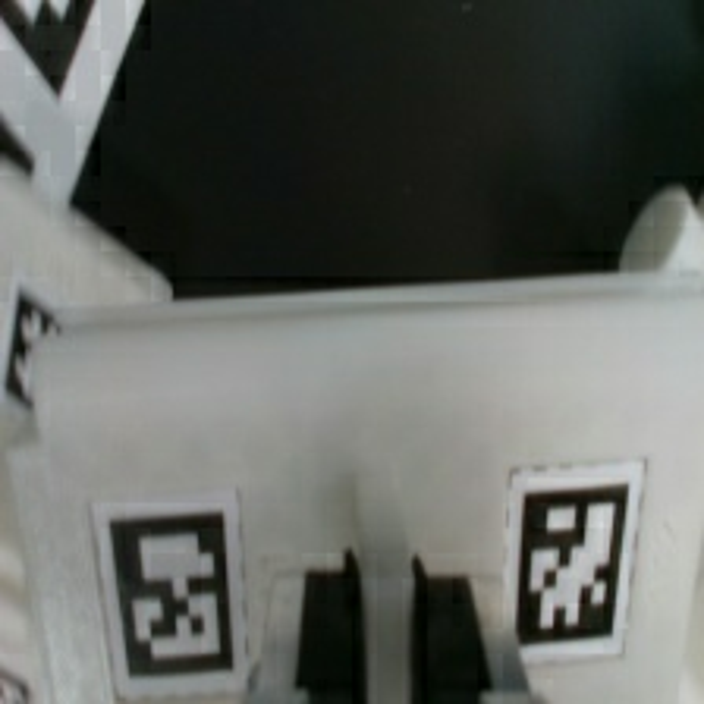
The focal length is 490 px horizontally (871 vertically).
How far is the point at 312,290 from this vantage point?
166 mm

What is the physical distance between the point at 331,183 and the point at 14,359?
0.337 ft

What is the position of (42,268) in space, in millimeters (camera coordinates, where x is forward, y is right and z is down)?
(149, -94, -13)

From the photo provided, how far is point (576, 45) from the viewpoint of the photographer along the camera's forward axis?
15.6 cm

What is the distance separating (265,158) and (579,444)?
107 millimetres

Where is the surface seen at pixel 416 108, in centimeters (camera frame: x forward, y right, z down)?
(15.7, 1.9, -4.2)

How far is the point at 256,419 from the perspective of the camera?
84 mm

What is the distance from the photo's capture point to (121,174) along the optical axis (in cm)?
15.6

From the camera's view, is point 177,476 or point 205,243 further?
point 205,243

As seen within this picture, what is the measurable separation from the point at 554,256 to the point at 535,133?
0.024m

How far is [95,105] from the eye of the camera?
153mm

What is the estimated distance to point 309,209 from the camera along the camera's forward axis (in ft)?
0.527

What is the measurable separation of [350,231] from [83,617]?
10.0 cm

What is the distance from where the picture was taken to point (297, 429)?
8.4 centimetres

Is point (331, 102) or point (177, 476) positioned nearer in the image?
point (177, 476)

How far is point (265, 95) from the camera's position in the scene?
15.4 cm

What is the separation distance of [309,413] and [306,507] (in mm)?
10

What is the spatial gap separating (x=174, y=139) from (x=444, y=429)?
0.110m

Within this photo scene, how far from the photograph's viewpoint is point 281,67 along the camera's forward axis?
15.3 centimetres

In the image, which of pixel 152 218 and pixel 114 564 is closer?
pixel 114 564

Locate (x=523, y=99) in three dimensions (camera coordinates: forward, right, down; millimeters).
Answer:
(158, 53, -44)
